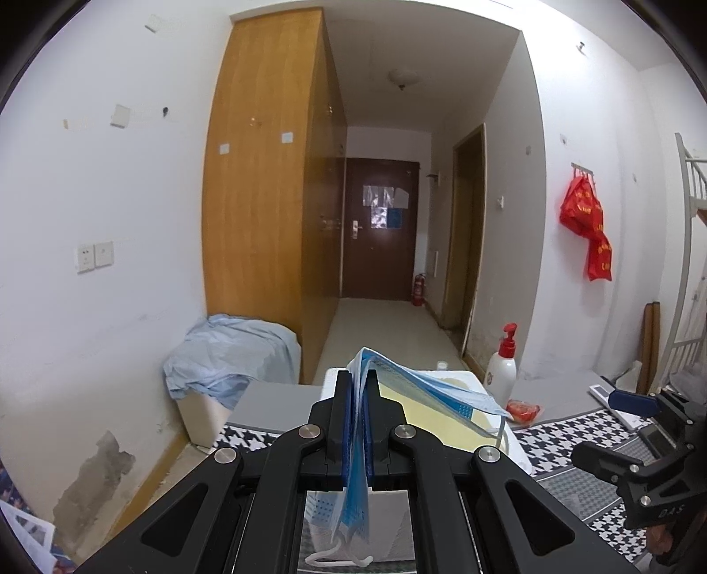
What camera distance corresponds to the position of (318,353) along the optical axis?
2.116 metres

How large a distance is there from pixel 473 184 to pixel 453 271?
0.955m

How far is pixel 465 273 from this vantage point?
2725 millimetres

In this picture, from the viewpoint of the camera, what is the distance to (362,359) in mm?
114

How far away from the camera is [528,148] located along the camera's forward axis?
117.1 centimetres

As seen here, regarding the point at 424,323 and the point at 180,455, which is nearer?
the point at 180,455

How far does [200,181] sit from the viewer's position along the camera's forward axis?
1.198 meters

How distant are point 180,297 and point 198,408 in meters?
0.555

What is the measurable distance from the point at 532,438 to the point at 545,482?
10.9 centimetres

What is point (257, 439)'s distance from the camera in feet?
1.268

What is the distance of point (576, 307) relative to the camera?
1.250 m

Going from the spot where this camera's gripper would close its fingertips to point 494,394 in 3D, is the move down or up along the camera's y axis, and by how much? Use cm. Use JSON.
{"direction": "down", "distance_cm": 10.6}

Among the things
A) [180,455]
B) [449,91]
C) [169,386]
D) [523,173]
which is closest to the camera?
[169,386]

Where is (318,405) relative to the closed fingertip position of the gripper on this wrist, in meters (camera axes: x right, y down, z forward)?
(-0.014, 0.002, -0.034)

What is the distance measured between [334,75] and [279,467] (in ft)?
8.676

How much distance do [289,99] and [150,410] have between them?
5.459 ft

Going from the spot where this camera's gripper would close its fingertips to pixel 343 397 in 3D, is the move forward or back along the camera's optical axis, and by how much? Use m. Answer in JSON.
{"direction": "back", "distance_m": 0.033}

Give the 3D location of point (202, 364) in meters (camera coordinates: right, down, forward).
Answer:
(-0.664, 0.249, 1.029)

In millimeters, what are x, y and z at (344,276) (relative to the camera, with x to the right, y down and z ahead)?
(-156, -442, 3930)

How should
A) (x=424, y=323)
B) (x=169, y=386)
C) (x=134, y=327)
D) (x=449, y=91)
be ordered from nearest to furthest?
1. (x=134, y=327)
2. (x=169, y=386)
3. (x=449, y=91)
4. (x=424, y=323)

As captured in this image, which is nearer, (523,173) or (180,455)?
(180,455)

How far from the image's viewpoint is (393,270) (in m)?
3.888

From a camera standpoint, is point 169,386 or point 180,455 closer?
point 169,386

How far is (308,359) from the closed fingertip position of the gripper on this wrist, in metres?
1.617

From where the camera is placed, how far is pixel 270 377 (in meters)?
1.131

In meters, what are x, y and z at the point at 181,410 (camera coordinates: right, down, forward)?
(-0.833, 0.494, 1.039)

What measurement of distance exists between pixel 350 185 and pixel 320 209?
2.051 metres
